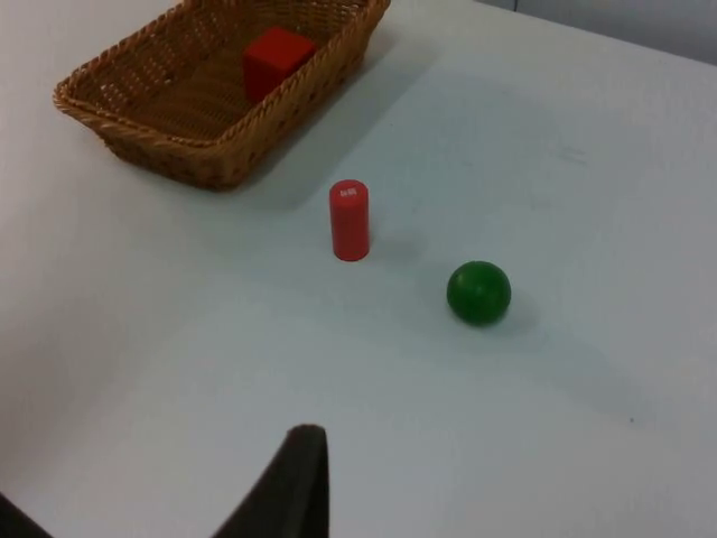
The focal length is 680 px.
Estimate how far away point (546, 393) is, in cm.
44.7
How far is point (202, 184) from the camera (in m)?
0.583
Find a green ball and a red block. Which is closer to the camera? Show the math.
Green ball: pixel (478, 286), depth ≈ 46.2 cm
Red block: pixel (277, 53), depth ≈ 60.2 cm
Comparison: 46.2 < 60.2
Answer: green ball
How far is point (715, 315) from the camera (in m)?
0.482
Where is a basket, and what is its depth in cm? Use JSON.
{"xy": [160, 95], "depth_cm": 66.6}
